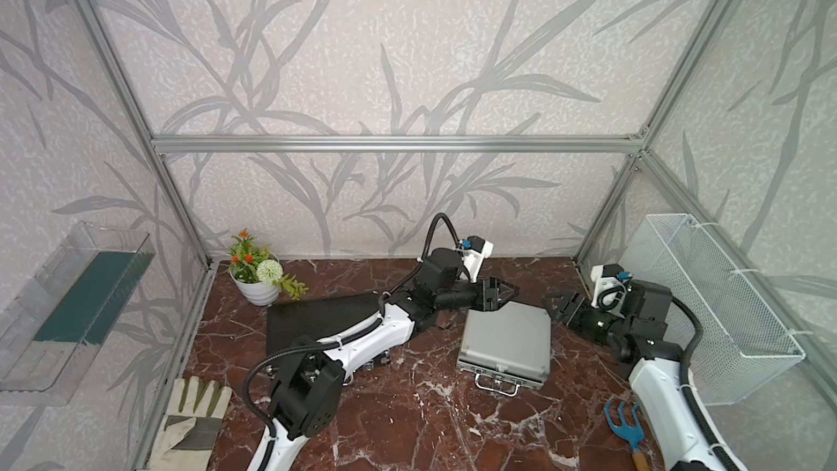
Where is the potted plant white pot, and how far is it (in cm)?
(257, 272), 99.4 cm
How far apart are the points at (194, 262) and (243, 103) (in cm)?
53.9
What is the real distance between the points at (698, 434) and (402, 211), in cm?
84.9
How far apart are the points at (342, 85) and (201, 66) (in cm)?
29.9
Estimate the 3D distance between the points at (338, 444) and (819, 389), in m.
0.81
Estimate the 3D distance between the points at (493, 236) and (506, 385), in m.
0.49
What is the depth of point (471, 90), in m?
0.89
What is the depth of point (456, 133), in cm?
97.0
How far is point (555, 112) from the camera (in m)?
0.93
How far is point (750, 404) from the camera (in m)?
0.71
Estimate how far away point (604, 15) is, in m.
0.78
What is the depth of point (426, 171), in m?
1.05
